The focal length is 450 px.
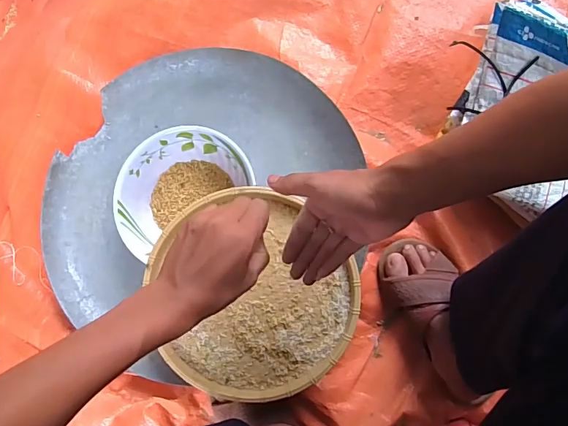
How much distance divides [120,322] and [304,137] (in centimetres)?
40.2

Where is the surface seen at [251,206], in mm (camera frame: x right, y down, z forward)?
(-29, -6, 399)

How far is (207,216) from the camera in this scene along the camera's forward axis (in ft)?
1.257

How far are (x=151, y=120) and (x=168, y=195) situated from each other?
0.133m

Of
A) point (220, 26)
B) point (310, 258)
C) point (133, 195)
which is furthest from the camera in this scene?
point (220, 26)

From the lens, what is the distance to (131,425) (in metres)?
0.602

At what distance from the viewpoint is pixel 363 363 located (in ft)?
2.036

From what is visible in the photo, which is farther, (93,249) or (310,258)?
(93,249)

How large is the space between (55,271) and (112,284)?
9.3cm

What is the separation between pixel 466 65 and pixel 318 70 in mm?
239

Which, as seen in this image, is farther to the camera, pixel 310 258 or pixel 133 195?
pixel 133 195

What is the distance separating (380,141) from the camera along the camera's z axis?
0.644 metres

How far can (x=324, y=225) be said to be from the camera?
43.7cm

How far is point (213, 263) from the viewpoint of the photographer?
373 millimetres

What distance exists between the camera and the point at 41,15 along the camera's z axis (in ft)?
2.380

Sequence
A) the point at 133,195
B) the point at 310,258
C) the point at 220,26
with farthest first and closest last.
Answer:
the point at 220,26 → the point at 133,195 → the point at 310,258

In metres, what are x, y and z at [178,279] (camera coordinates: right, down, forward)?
(-0.089, 0.056, 0.372)

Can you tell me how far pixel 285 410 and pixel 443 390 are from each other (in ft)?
0.765

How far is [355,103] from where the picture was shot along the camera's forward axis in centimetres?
65.1

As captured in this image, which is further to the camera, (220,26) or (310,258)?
(220,26)

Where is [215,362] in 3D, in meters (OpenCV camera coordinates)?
(-0.086, 0.195, 0.559)

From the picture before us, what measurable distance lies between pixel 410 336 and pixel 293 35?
490 mm

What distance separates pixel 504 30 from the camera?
48.1 cm
